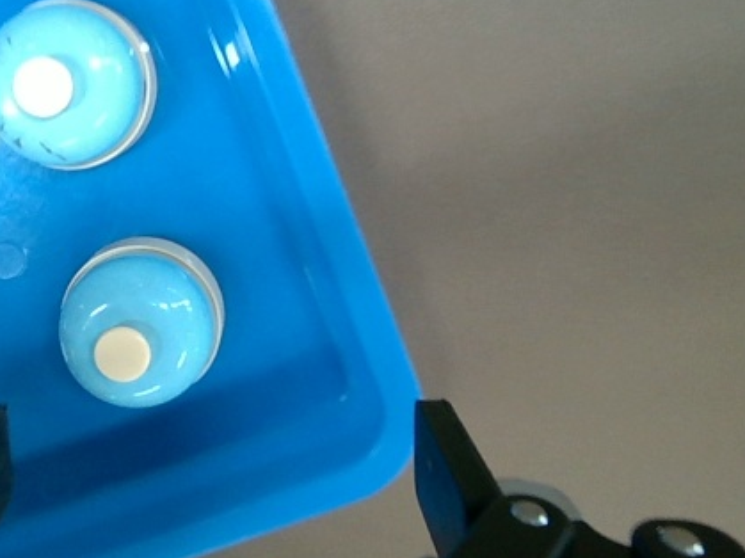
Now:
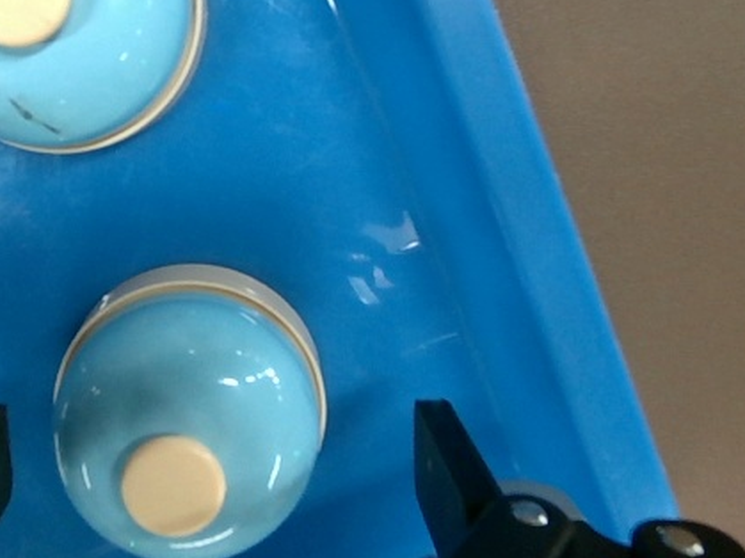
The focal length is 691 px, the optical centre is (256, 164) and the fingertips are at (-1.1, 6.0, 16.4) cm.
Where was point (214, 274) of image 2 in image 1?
[156, 242]
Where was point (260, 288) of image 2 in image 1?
[184, 252]
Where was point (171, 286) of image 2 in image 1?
[131, 249]
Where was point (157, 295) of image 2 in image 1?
[122, 253]
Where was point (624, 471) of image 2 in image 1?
[390, 373]
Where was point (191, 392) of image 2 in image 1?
[138, 306]
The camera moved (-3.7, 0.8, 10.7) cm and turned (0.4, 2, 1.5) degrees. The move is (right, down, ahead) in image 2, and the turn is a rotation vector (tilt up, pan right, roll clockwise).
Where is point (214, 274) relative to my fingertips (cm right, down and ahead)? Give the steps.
Match in image 1: (156, 242)
Lens distortion: small
With the camera's turn undone = (156, 242) rotated by (-0.4, -2, -1.5) degrees = (133, 250)
Shift in x = 133 - 214 = -81 px
Pixels from centre = 133 - 256 = -123 px
Depth = (focal length * move right - pixels from centre * move ahead) / shift = (691 * (-3.7) - (-123) * 10.7) / (-81) = (-2556.7 - (-1316.1)) / (-81) = -1240.6 / (-81) = 15.3 cm
Right of the camera = (x - centre x) * depth / focal length = (214 - 256) * 15.3 / 691 = -0.9 cm
Down from the camera = (y - centre y) * depth / focal length = (274 - 164) * 15.3 / 691 = 2.4 cm
Offset = (right, down, depth) - fingertips = (-0.9, 2.4, 15.3) - (-1.1, 6.0, 16.4) = (0.2, -3.6, -1.1) cm
Would the fingertips close on that exact spot? no
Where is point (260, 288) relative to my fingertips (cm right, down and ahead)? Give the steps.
Match in image 1: (184, 252)
Lens distortion: small
With the camera's turn undone = (184, 252) rotated by (-0.4, -2, -1.5) degrees = (162, 259)
Shift in x = 162 - 260 = -98 px
Pixels from centre = 162 - 256 = -94 px
Depth = (focal length * move right - pixels from centre * move ahead) / shift = (691 * (-3.7) - (-94) * 10.7) / (-98) = (-2556.7 - (-1005.8)) / (-98) = -1550.9 / (-98) = 15.8 cm
Right of the camera = (x - centre x) * depth / focal length = (260 - 256) * 15.8 / 691 = 0.1 cm
Down from the camera = (y - centre y) * depth / focal length = (288 - 164) * 15.8 / 691 = 2.8 cm
Offset = (right, down, depth) - fingertips = (0.1, 2.8, 15.8) - (-1.1, 6.0, 16.4) = (1.2, -3.2, -0.6) cm
Would the fingertips close on that exact spot? no
